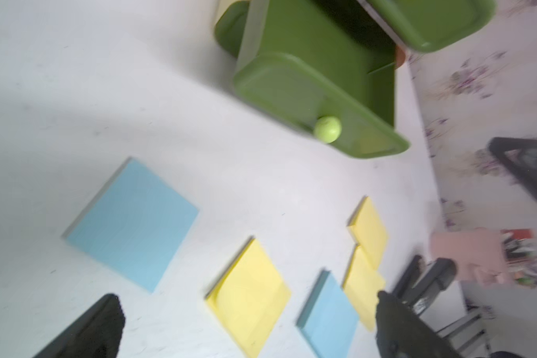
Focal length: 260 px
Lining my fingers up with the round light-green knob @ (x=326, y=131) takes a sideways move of 6.4 centimeters right.
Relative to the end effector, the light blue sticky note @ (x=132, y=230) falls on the left.
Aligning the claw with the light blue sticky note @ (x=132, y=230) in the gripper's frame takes 10.3 centimeters left and 6.2 centimeters down.
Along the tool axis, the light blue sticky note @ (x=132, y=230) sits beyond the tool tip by 10.9 centimeters.
